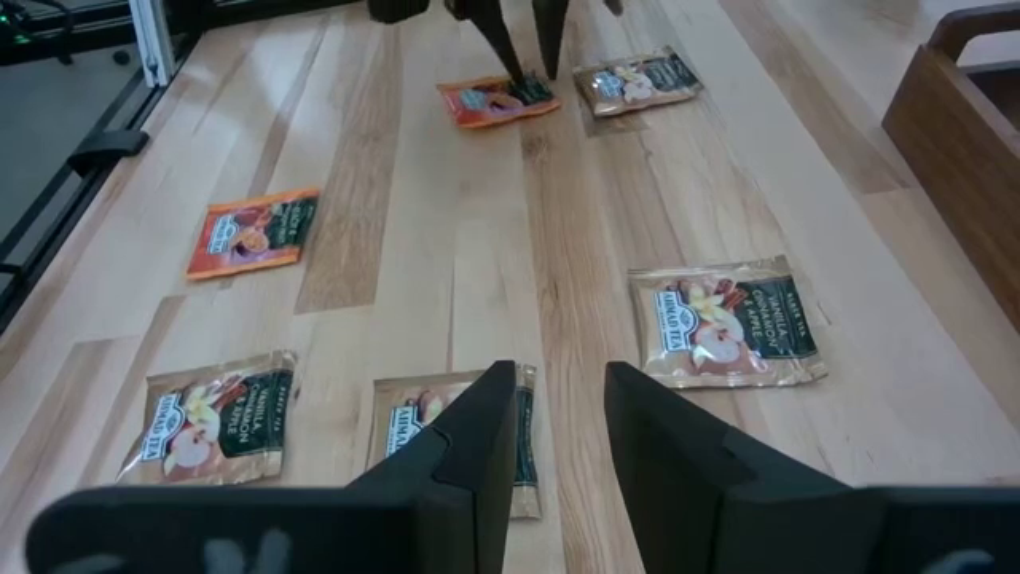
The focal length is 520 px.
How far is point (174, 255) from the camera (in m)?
0.325
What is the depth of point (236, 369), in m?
0.260
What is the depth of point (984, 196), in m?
0.232
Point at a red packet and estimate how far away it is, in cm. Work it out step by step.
Location: (252, 236)
Edge pixels: (196, 244), (310, 224)
Apparent size = sqrt((310 - 196)^2 + (244 - 224)^2) = 116 px
Physical size ≈ 7.5 cm
Depth = focal length * physical size / apparent size = 520 * 7.5 / 116 = 33.6 cm
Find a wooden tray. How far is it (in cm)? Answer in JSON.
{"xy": [950, 121], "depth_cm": 25.1}
